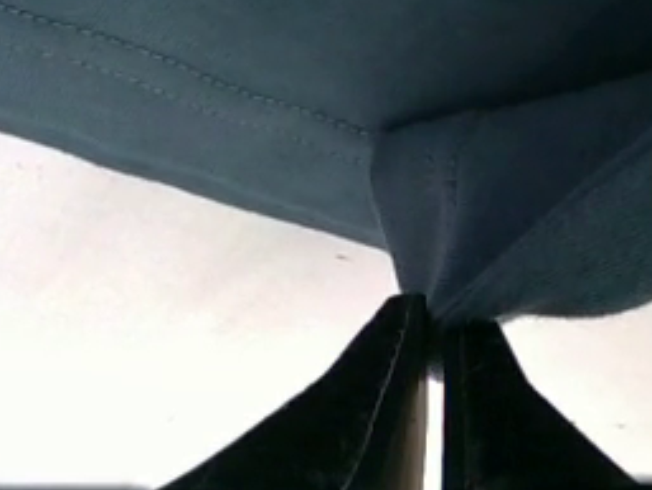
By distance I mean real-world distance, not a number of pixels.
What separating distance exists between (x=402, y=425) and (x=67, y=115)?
0.303ft

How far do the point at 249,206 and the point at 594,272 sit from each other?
68 millimetres

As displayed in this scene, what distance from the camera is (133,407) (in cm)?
25.2

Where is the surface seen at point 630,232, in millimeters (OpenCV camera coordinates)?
(43, -2, 137)

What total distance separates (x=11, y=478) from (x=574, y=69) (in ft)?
0.694

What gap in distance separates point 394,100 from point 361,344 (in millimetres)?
51

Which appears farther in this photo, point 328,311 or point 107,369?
point 107,369

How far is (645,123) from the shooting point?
0.436 ft

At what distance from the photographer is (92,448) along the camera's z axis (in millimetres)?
273

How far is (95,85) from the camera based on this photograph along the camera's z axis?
15.9cm

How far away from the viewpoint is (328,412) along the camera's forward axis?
9.8cm

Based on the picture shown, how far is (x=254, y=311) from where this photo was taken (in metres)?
0.213

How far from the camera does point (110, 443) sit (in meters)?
0.269

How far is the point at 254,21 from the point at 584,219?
0.055m

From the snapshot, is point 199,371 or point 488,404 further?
point 199,371

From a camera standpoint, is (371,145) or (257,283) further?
(257,283)

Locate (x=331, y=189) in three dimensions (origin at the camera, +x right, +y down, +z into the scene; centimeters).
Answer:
(0.1, -1.0, 17.6)

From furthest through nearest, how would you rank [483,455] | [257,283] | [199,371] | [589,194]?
[199,371]
[257,283]
[589,194]
[483,455]

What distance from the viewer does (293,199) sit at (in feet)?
0.587

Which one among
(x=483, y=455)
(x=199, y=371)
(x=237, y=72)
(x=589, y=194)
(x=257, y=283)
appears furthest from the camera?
(x=199, y=371)

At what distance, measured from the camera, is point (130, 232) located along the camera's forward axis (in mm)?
192

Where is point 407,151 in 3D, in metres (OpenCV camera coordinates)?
(0.013, -0.015, 0.159)

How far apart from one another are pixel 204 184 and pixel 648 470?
0.537ft
